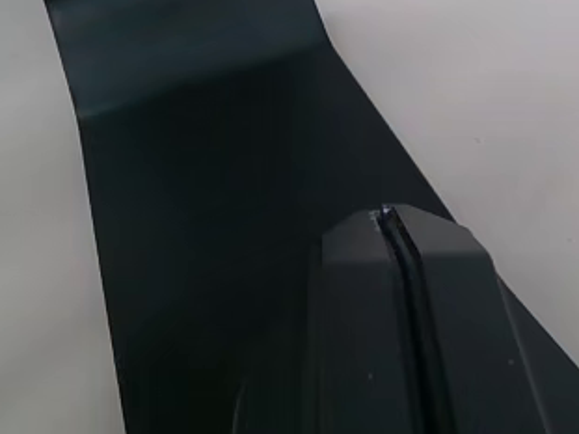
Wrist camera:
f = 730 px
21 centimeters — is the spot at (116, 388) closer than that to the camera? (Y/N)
Y
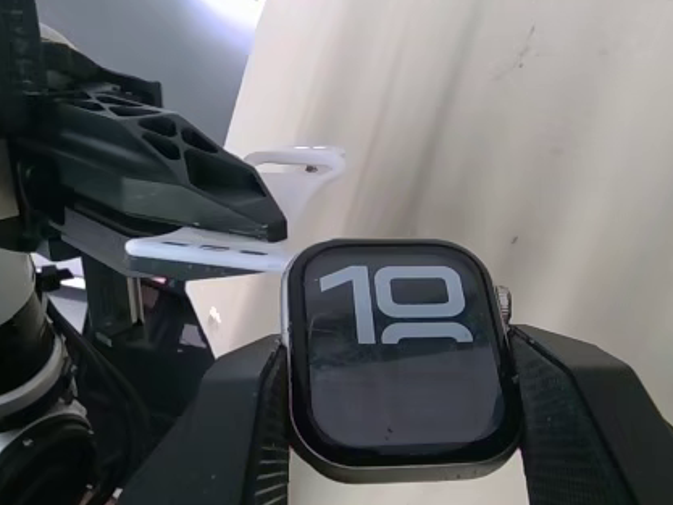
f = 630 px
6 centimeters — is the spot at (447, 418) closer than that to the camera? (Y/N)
N
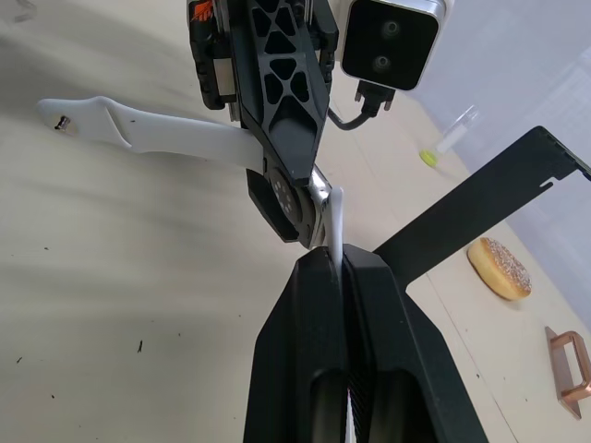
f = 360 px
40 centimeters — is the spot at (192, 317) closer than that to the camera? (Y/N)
Y
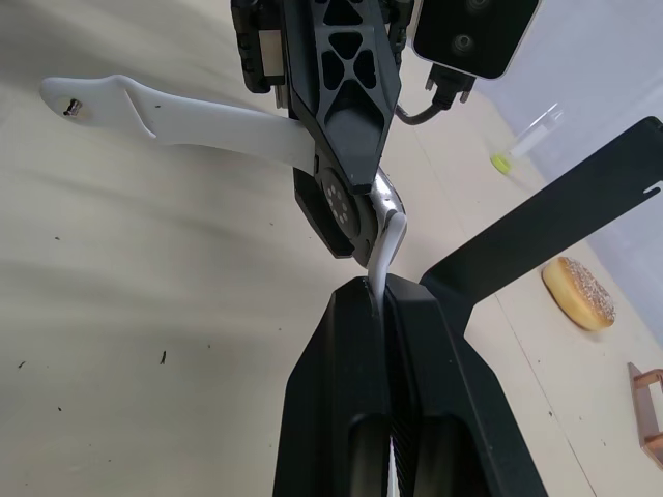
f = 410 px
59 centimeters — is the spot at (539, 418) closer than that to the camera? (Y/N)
Y
